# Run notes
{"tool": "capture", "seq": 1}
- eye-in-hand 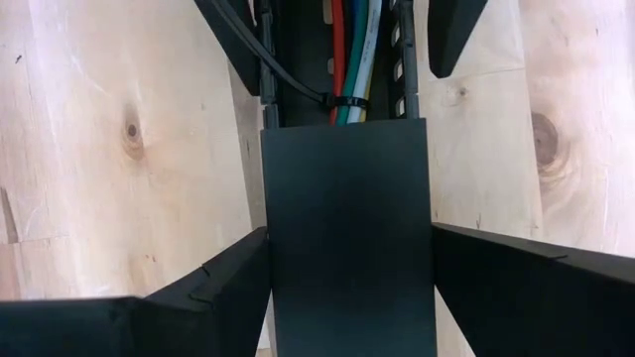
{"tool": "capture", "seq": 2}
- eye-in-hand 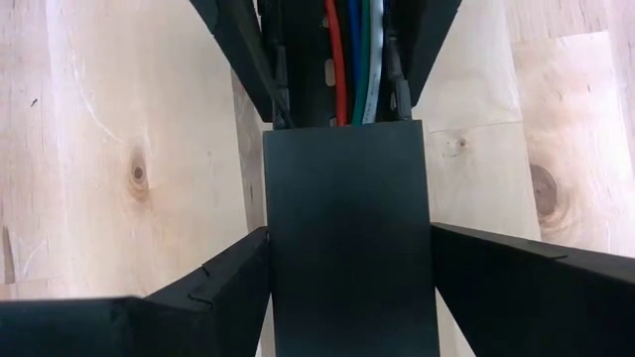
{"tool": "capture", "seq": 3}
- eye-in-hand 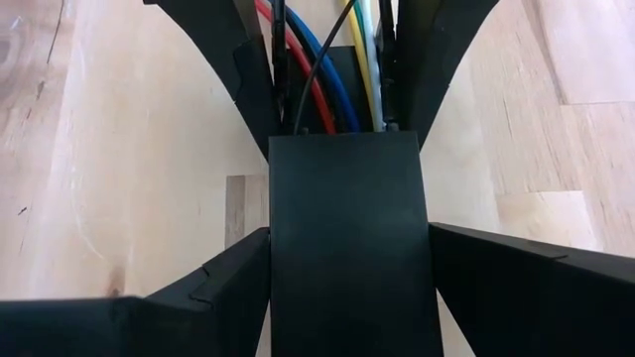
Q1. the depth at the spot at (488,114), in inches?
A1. 6.7

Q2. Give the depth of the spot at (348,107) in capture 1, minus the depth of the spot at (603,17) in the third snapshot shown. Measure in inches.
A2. -2.4

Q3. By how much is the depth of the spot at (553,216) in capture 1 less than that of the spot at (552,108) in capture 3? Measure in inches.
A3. 1.0

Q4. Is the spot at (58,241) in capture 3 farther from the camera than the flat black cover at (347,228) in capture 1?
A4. Yes.

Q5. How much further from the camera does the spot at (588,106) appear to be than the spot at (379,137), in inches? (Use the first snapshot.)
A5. 1.7

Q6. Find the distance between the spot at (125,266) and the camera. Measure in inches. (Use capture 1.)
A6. 6.1

